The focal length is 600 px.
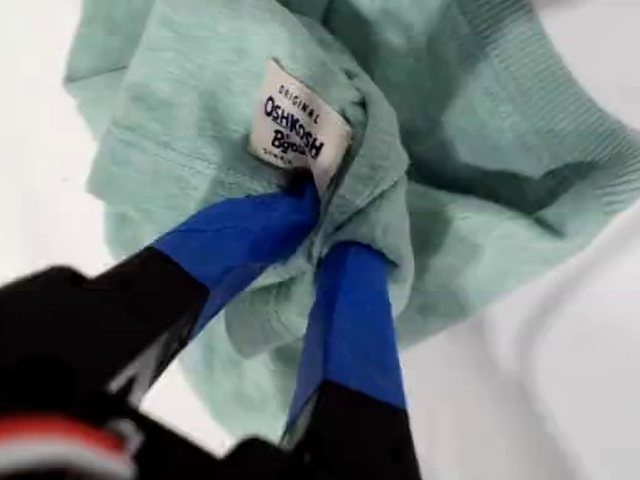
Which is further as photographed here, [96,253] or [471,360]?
[96,253]

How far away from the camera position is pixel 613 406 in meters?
0.187

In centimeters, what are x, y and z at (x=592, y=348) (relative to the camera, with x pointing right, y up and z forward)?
(8.4, -3.3, 18.4)

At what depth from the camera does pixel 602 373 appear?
185mm

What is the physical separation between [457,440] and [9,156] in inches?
9.11

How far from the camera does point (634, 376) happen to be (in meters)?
0.181

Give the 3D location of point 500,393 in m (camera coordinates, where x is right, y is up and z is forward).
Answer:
(0.060, -0.051, 0.200)

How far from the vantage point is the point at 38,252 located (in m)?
0.295

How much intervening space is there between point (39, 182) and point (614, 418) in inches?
9.89

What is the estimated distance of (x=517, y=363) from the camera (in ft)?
0.639

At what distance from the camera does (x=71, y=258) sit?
0.933 feet

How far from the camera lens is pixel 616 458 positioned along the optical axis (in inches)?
7.52

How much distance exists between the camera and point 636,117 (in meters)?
0.161

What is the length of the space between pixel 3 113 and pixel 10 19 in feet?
0.142

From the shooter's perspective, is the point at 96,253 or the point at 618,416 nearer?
the point at 618,416

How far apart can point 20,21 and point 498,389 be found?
23.4 centimetres

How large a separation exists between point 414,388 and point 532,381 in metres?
0.040

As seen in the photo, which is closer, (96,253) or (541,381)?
(541,381)

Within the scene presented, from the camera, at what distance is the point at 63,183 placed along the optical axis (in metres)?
0.271

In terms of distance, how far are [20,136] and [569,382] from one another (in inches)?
9.71

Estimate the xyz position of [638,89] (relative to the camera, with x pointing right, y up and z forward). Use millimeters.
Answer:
(83, 40, 159)
